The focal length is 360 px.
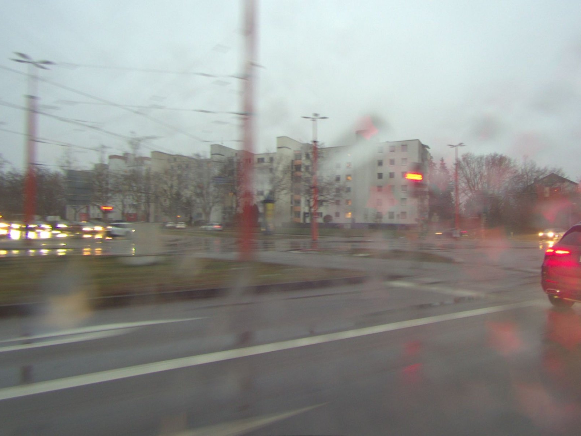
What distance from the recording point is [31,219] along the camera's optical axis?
2633 centimetres

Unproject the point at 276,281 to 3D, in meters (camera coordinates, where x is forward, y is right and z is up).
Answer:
(7.84, -0.30, -1.32)

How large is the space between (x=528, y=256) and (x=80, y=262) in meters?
13.1

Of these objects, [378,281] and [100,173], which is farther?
[100,173]

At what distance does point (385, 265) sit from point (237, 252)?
5308 millimetres

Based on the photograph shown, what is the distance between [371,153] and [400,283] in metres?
73.2

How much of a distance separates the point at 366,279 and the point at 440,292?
193 cm

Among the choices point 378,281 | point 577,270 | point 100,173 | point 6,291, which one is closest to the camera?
point 577,270

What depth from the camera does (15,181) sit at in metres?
76.9

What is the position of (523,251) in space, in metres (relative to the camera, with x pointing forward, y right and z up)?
(5.65, 3.80, -0.53)

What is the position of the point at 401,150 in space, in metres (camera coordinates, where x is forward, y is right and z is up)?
(75.93, 23.99, 13.90)

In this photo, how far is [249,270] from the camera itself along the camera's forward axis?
32.0ft

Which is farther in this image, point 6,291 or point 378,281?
point 378,281

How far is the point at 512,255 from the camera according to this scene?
5743 mm

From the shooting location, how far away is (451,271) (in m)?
11.1

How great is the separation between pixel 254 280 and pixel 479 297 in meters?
4.56

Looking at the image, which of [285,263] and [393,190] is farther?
[393,190]

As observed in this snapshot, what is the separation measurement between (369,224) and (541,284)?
69.8 metres

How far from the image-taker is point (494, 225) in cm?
6230

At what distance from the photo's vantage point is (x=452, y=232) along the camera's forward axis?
48003mm

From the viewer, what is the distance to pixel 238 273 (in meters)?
9.30

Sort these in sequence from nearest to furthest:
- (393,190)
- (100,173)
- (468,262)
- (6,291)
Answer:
(6,291) → (468,262) → (100,173) → (393,190)

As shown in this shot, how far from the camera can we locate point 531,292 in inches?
218
